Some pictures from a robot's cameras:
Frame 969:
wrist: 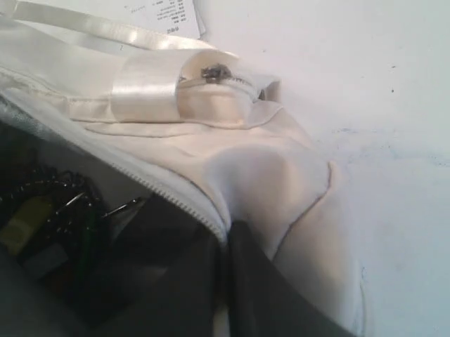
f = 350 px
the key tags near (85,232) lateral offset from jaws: left by 3.6 in
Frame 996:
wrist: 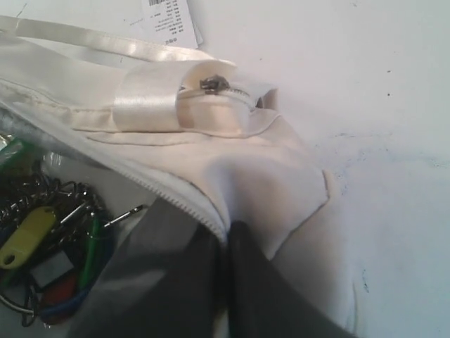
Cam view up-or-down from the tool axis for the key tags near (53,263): down
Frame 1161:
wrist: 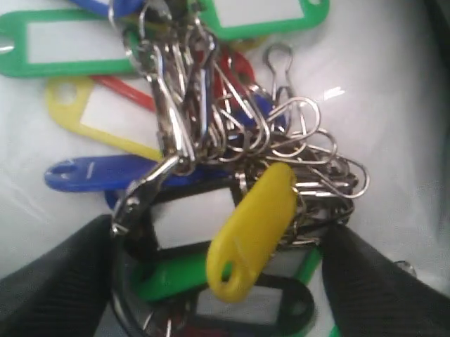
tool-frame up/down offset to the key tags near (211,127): up by 1.7 in
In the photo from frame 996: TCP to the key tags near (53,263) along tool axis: 3.8 in
